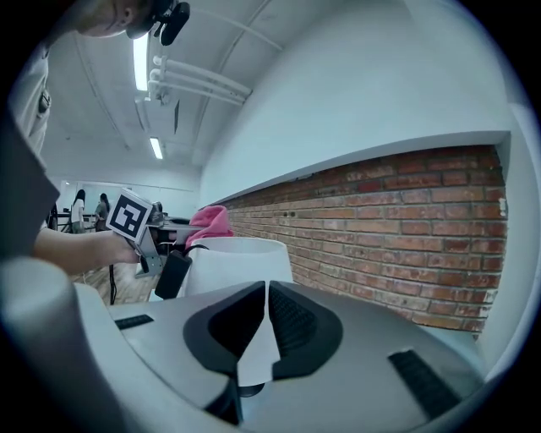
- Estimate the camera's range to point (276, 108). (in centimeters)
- 78.9 cm
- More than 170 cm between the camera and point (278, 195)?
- no
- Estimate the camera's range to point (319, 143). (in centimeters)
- 51.9 cm
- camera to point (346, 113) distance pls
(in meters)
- 0.403 m
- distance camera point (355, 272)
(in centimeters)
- 47.8 cm
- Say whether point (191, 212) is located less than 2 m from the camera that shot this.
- no
